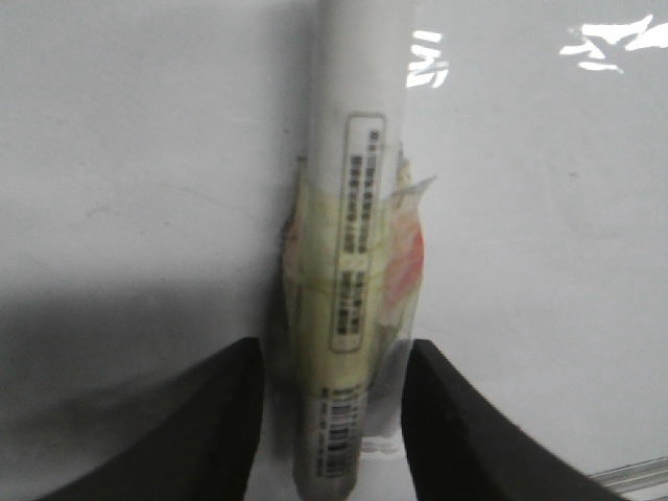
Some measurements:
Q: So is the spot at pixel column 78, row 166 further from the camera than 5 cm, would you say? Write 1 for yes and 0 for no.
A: 1
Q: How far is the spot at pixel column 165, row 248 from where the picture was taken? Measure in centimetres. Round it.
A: Approximately 11 cm.
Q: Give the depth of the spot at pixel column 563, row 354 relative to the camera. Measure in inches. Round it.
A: Around 5 in.
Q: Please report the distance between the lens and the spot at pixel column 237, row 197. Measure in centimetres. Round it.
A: 10 cm from the camera.
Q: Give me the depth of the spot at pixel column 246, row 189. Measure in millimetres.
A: Approximately 104 mm.
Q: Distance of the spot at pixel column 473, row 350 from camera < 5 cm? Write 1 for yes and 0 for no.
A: 0
